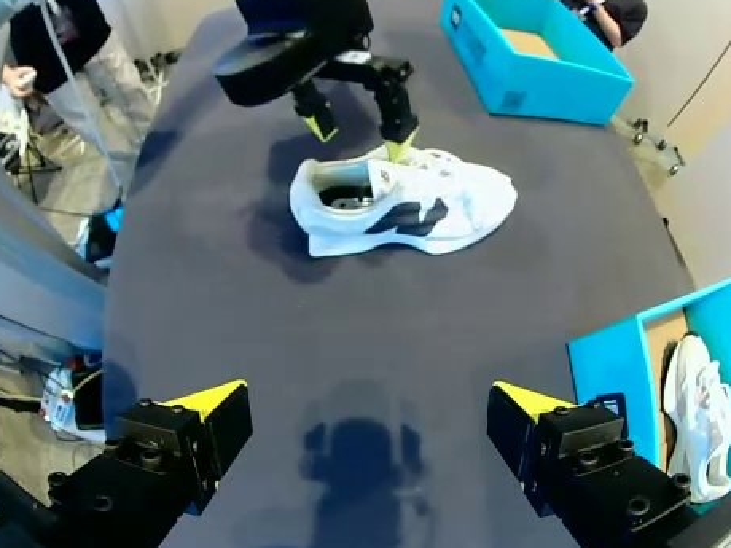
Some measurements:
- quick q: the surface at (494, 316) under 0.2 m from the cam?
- No.
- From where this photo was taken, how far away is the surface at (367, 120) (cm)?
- 50.8 cm.
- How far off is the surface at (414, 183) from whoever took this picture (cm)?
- 35.1 cm.
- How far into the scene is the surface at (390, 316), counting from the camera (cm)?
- 39.8 cm.
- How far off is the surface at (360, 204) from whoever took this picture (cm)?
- 40.1 cm.
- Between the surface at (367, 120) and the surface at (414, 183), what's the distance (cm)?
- 22.6 cm.
